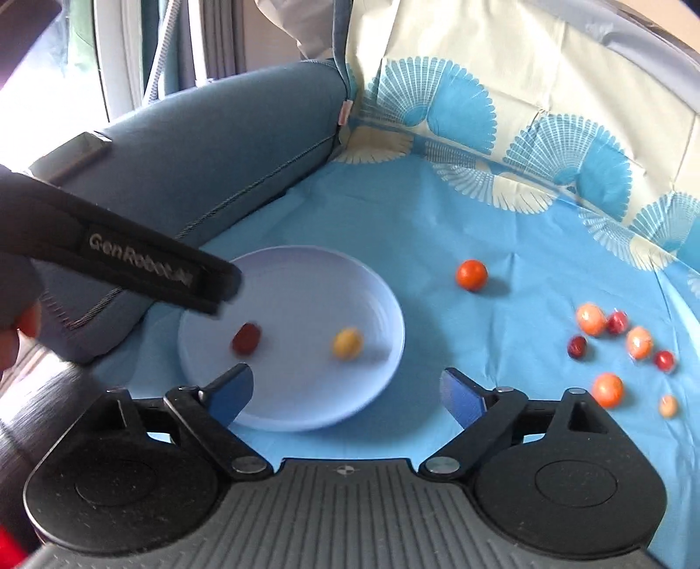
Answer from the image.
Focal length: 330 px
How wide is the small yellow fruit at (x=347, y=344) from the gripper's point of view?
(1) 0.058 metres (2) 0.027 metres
(2)
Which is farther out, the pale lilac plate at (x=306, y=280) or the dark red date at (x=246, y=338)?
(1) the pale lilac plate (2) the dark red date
(1)
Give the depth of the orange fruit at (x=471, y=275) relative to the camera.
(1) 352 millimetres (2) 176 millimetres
(1)
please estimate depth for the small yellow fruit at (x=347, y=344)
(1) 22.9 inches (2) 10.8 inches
(2)
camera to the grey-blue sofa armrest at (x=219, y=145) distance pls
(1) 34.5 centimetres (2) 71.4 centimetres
(1)
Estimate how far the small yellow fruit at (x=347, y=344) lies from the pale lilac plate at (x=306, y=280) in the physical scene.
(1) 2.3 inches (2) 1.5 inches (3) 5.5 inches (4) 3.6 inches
(4)
